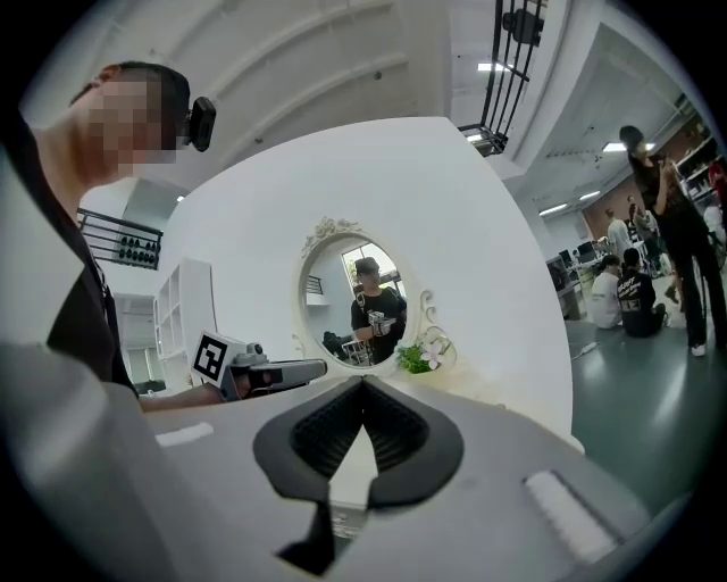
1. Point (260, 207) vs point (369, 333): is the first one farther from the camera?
Yes
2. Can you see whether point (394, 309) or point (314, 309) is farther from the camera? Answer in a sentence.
Of the two, point (394, 309) and point (314, 309), the farther is point (314, 309).
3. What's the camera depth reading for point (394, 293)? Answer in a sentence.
The photo places point (394, 293) at a depth of 666 millimeters.
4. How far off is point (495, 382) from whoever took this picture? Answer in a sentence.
Along the camera's viewing axis, point (495, 382) is 513 millimeters out.
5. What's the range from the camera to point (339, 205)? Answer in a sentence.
The photo places point (339, 205) at a depth of 783 millimeters.
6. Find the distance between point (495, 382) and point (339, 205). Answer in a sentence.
The distance from point (495, 382) to point (339, 205) is 1026 millimeters.
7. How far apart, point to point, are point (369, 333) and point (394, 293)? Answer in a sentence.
The Euclidean distance from point (369, 333) to point (394, 293) measures 194 millimeters.
